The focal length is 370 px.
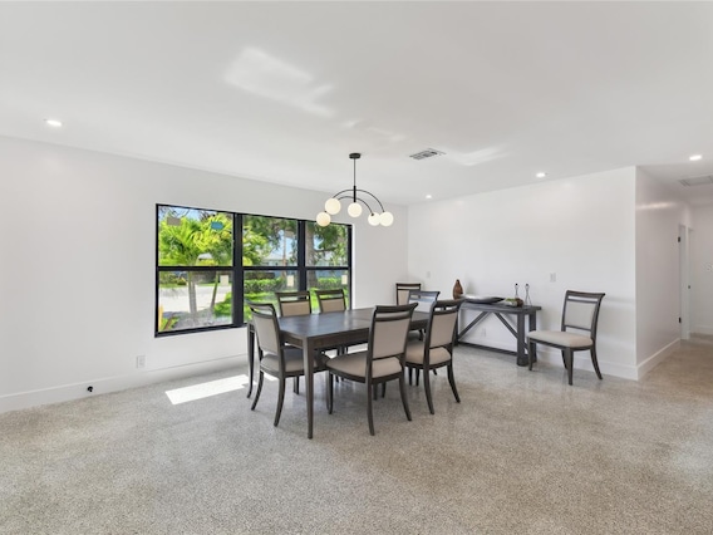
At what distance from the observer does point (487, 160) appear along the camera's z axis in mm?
3956

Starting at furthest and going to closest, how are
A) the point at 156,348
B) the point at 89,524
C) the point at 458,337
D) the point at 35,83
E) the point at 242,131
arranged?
the point at 458,337 → the point at 156,348 → the point at 242,131 → the point at 35,83 → the point at 89,524

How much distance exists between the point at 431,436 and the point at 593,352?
2.54m

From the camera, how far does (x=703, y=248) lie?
6.73 metres

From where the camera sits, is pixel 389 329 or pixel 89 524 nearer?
pixel 89 524

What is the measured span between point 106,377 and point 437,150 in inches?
157

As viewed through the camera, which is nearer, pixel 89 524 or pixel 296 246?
pixel 89 524

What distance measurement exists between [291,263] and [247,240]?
0.75 m

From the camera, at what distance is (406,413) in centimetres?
305

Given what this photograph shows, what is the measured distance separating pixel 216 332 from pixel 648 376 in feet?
16.7

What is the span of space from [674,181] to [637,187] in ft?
3.71

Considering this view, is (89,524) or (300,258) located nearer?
(89,524)

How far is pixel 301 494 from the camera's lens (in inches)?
81.3

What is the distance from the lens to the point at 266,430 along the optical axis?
2851mm

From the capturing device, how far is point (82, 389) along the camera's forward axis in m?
3.50

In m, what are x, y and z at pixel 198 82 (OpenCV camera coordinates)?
(-0.98, -1.15, 2.27)

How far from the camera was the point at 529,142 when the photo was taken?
11.2 feet

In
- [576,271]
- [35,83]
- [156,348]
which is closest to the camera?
[35,83]

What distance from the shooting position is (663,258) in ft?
16.5

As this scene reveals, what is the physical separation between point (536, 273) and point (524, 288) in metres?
0.27

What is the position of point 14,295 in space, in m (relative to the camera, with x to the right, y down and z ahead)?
(-3.03, 0.25, 3.20)

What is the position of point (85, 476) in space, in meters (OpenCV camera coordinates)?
(-1.65, 1.27, 2.21)

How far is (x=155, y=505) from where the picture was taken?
6.42 feet
